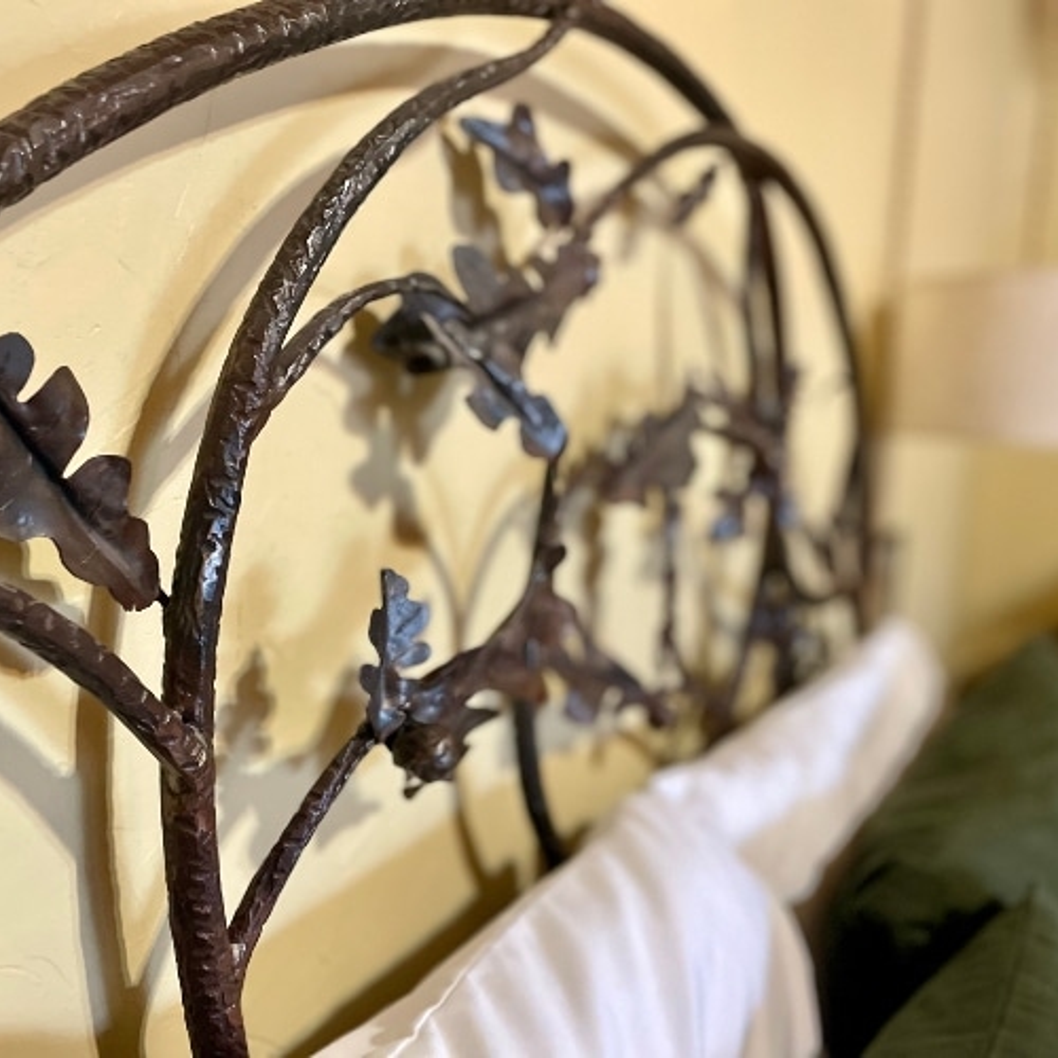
Please report the distance between the lens and the lamp shade at column 1037, row 356. Measure in feet. Use a full sentence. From the lens, the lamp shade at column 1037, row 356 is about 7.5 ft away.
